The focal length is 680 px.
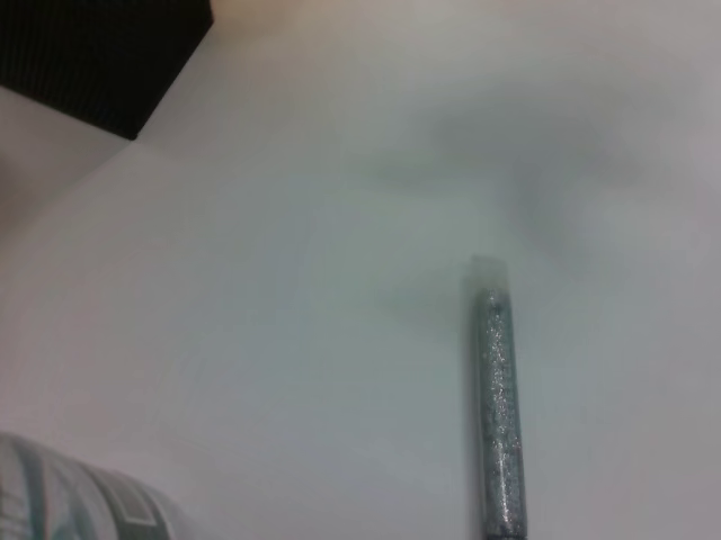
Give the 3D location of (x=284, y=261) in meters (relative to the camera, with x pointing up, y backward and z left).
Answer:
(0.004, -0.264, 0.026)

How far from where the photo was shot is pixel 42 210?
0.270 meters

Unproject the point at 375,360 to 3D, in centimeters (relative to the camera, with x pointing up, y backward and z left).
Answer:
(-3.2, -25.0, -0.8)

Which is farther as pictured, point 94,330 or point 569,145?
point 569,145

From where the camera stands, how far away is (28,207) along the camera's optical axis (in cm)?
27.0

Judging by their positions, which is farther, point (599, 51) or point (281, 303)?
point (599, 51)

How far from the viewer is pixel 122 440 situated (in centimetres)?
23.7

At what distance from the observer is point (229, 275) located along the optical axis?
261 millimetres

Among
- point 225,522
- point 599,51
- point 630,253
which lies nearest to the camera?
point 225,522

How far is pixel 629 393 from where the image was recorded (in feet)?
0.812

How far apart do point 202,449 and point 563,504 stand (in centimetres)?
12.4

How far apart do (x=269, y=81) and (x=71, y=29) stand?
0.090 meters

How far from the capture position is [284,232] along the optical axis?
10.58 inches

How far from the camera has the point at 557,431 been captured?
242mm

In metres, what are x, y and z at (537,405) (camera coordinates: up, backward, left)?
(-0.047, -0.245, -0.066)

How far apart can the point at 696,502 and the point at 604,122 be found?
0.154 meters

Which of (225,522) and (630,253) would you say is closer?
(225,522)

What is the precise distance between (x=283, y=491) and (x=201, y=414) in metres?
0.039

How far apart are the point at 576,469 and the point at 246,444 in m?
0.114

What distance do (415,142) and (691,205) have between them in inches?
4.47

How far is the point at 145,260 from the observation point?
0.263 metres

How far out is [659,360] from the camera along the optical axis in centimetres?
25.2

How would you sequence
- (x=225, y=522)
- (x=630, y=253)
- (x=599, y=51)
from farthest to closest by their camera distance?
(x=599, y=51), (x=630, y=253), (x=225, y=522)
